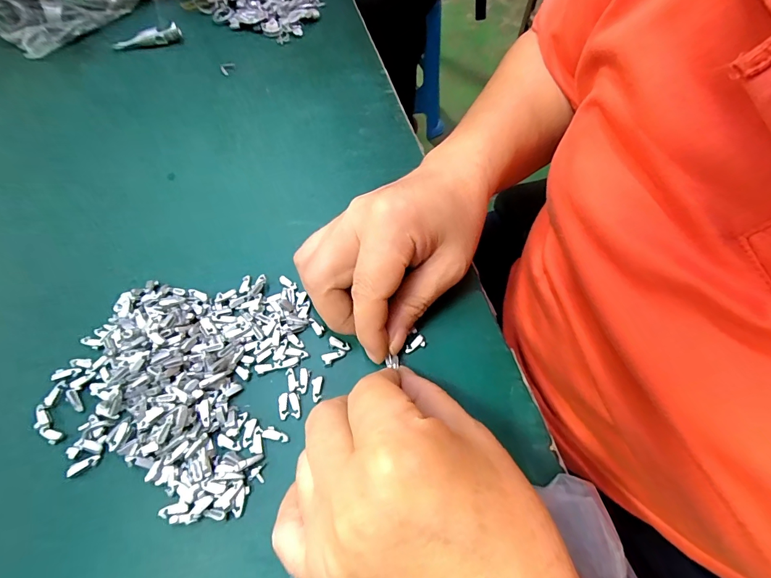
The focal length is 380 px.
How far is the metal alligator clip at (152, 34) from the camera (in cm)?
37.6
